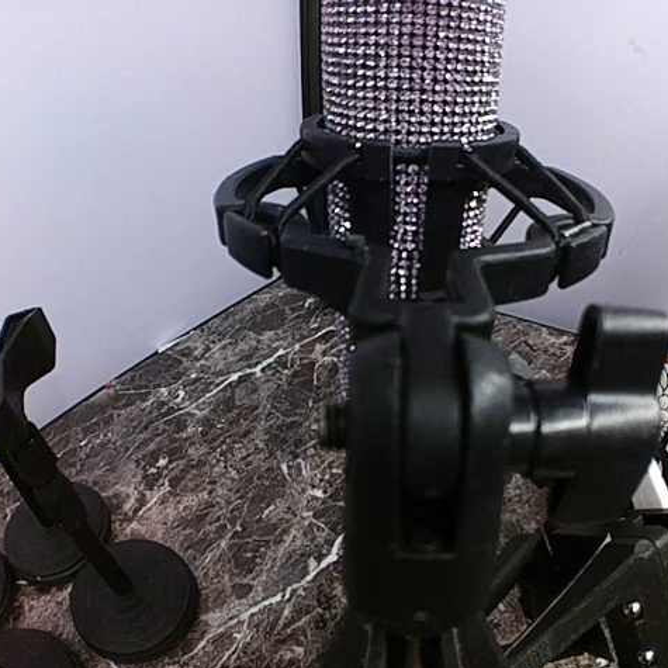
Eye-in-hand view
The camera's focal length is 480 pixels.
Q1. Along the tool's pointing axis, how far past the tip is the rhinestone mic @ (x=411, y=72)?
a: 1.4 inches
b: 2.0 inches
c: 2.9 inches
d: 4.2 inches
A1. a

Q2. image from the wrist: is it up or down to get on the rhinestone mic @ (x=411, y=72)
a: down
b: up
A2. b

